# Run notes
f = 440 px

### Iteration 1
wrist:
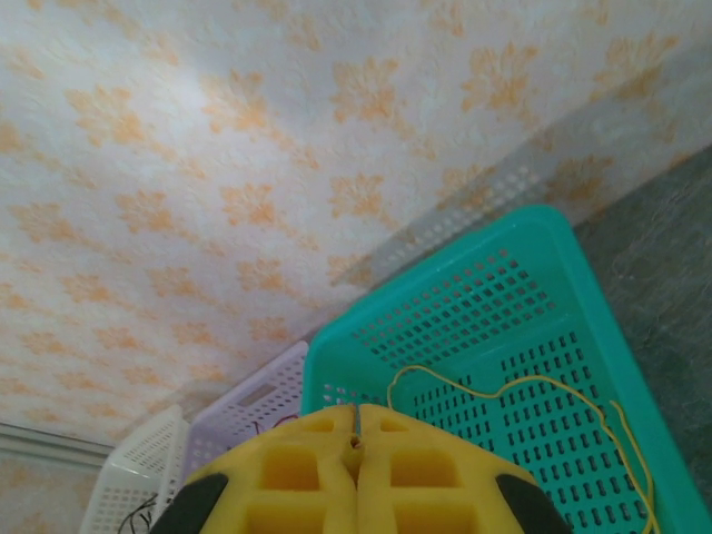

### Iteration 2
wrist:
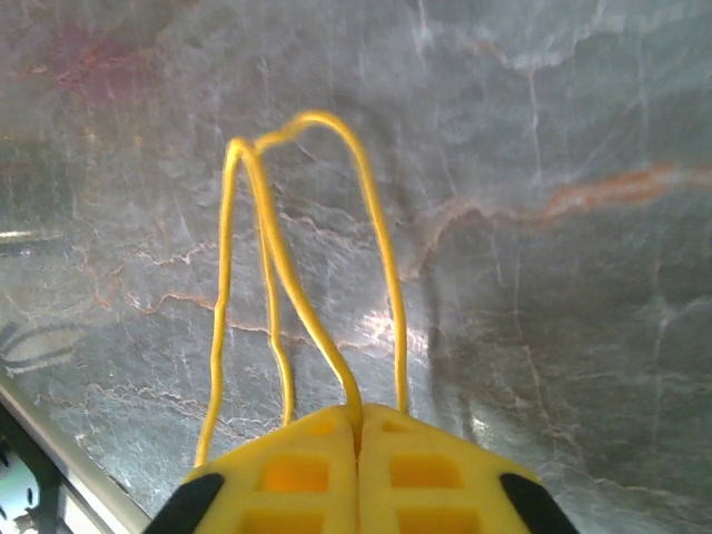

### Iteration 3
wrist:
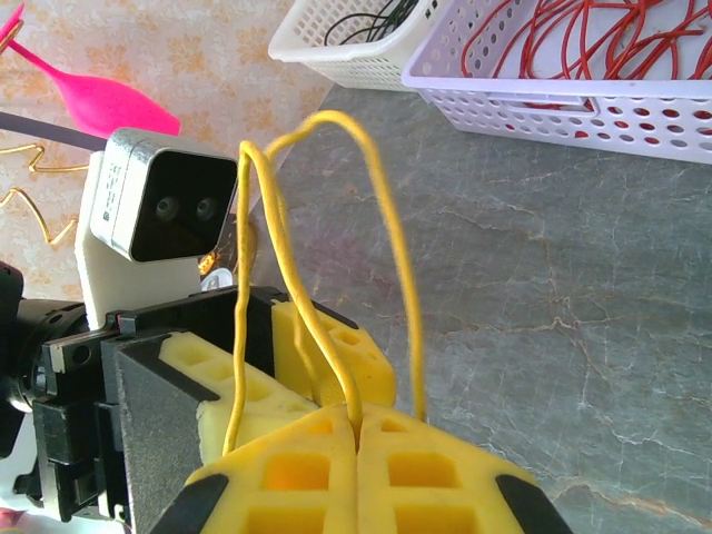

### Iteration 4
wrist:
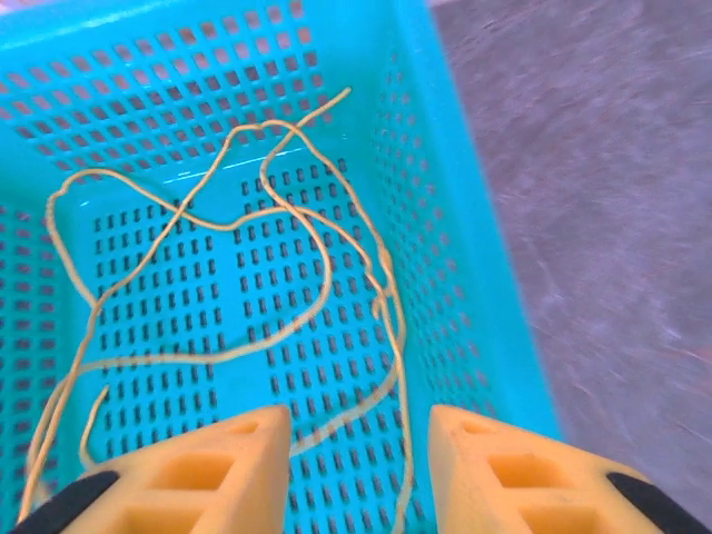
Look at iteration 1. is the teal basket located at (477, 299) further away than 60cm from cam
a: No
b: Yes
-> a
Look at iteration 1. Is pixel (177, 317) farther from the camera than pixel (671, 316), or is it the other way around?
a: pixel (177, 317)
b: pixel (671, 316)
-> a
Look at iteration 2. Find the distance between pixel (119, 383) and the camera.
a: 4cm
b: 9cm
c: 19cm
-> c
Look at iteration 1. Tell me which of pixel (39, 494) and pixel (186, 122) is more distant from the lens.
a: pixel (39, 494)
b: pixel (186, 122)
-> a
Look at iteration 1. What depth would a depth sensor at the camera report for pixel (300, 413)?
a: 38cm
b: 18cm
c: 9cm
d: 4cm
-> a
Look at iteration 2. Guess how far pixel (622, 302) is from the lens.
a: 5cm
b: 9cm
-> b
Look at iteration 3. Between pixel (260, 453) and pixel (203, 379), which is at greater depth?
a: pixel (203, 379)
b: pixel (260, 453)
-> a
